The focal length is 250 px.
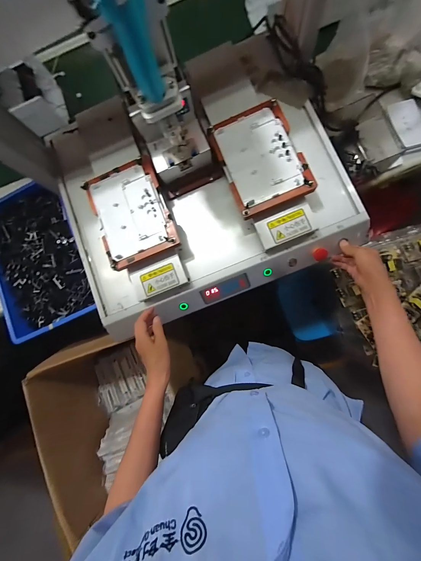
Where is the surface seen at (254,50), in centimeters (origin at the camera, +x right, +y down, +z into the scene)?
(10.7, -56.4, 60.2)

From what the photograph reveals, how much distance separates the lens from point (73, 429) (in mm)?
716

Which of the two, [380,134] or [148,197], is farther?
[380,134]

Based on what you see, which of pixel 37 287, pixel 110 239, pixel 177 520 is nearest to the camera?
pixel 177 520

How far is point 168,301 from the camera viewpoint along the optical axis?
56.9 cm

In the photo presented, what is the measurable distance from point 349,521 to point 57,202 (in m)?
0.88

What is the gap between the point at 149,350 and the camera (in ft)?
1.61

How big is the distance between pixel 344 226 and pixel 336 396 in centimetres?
35.3

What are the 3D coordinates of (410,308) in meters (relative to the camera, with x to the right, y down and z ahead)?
(0.558, 0.079, 0.683)

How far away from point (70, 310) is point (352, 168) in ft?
2.87

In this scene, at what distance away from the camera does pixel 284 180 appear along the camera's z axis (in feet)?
1.63

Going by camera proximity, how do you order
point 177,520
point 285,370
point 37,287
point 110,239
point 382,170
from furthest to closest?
point 37,287 > point 382,170 > point 110,239 > point 285,370 > point 177,520

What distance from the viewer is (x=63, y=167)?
64.7 centimetres

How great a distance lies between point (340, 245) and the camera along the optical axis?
1.794 feet

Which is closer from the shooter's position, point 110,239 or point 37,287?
point 110,239

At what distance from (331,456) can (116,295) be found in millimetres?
516

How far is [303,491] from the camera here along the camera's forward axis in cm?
19.3

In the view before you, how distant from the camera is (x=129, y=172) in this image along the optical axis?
1.779 ft

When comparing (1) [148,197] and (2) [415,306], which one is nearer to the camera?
(1) [148,197]

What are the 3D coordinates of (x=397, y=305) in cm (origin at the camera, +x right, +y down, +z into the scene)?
(32.3, 4.3, 42.3)

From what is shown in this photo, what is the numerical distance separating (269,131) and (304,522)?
0.59 m

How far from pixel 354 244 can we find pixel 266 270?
0.20 metres

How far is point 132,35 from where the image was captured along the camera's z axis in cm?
26.8
